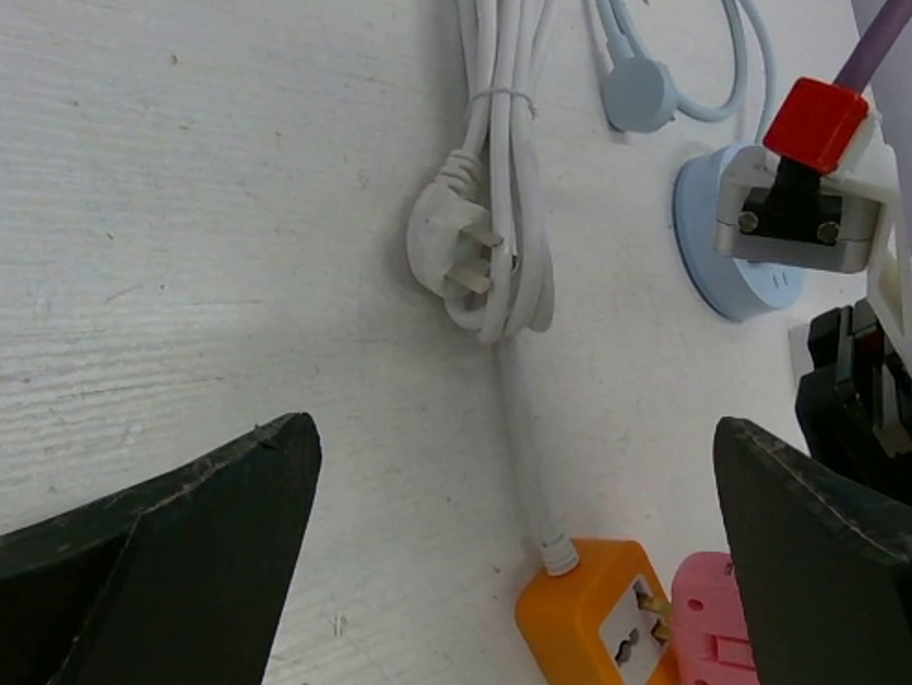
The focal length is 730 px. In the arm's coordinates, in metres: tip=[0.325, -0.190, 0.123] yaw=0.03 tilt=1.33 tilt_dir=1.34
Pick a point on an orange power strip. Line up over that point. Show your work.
Orange power strip: at (592, 630)
Where the gripper would land: (273, 486)
Offset right in the picture ≈ 0.112 m
Offset up in the picture ≈ -0.042 m
Picture right, in the arm's axes = (cos(yaw), sin(yaw)) = (cos(0.03), sin(0.03)) = (1.000, 0.030)
Picture up, in the arm's axes = (-sin(yaw), cos(yaw)) = (-0.030, 1.000)
Move = offset right × picture right + offset up × picture up = 0.112 × (1.000, 0.030) + (-0.042) × (-0.030, 1.000) = (0.113, -0.039) m
Target = tip + move = (0.325, -0.190) + (0.113, -0.039) = (0.438, -0.229) m
Length of the move = √(0.113² + (-0.039)²) = 0.120 m
Already lined up (within 0.02 m)? 0.120 ≥ 0.02, so no
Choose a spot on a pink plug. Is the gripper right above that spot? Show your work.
Pink plug: at (711, 639)
Where the gripper would land: (273, 486)
Offset right in the picture ≈ 0.152 m
Offset up in the picture ≈ -0.046 m
Picture right, in the arm's axes = (cos(yaw), sin(yaw)) = (cos(0.03), sin(0.03)) = (1.000, 0.030)
Picture up, in the arm's axes = (-sin(yaw), cos(yaw)) = (-0.030, 1.000)
Move = offset right × picture right + offset up × picture up = 0.152 × (1.000, 0.030) + (-0.046) × (-0.030, 1.000) = (0.153, -0.041) m
Target = tip + move = (0.325, -0.190) + (0.153, -0.041) = (0.478, -0.231) m
Length of the move = √(0.153² + (-0.041)²) = 0.158 m
Lined up (within 0.02 m)? 0.158 ≥ 0.02, so no
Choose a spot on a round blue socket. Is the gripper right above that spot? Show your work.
Round blue socket: at (740, 289)
Where the gripper would land: (273, 486)
Offset right in the picture ≈ 0.236 m
Offset up in the picture ≈ 0.129 m
Picture right, in the arm's axes = (cos(yaw), sin(yaw)) = (cos(0.03), sin(0.03)) = (1.000, 0.030)
Picture up, in the arm's axes = (-sin(yaw), cos(yaw)) = (-0.030, 1.000)
Move = offset right × picture right + offset up × picture up = 0.236 × (1.000, 0.030) + 0.129 × (-0.030, 1.000) = (0.232, 0.136) m
Target = tip + move = (0.325, -0.190) + (0.232, 0.136) = (0.557, -0.054) m
Length of the move = √(0.232² + 0.136²) = 0.269 m
Lined up (within 0.02 m)? 0.269 ≥ 0.02, so no
